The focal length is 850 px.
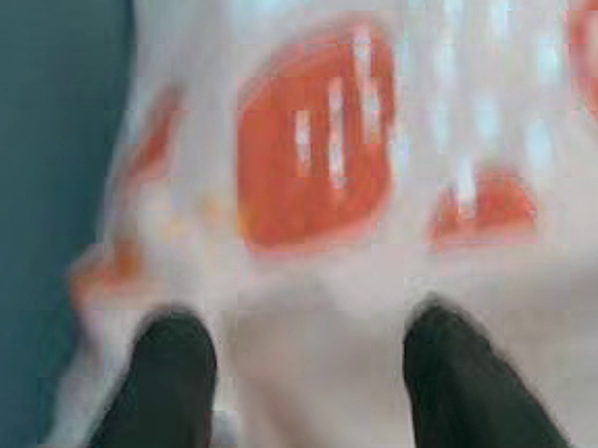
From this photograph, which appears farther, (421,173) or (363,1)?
(363,1)

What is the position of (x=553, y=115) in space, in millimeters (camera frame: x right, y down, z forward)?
(69, -30, 236)

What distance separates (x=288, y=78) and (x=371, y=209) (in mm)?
79

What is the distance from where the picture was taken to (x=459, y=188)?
23.7 cm

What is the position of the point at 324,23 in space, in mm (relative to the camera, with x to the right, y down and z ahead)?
(9, -73, 309)

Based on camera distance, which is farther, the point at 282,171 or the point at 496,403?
the point at 282,171

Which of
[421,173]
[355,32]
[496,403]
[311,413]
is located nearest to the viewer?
[496,403]

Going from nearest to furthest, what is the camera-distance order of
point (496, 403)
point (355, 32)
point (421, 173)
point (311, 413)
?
1. point (496, 403)
2. point (311, 413)
3. point (421, 173)
4. point (355, 32)

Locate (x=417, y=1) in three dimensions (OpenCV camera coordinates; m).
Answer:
(0.039, -0.075, 0.285)

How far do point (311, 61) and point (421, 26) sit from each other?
4.4cm

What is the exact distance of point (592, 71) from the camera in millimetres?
239

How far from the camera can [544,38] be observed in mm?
251

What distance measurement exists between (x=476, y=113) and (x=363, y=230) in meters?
0.047

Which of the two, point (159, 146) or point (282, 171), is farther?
point (159, 146)

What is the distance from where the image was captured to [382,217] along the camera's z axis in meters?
0.246

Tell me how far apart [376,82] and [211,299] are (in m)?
0.088

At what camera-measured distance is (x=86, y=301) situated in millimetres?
277

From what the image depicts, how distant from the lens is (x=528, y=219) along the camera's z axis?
0.719 ft

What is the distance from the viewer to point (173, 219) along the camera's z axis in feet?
0.978

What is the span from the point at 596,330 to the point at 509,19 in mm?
109

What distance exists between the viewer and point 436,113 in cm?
25.5

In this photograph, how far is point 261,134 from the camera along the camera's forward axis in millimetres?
299
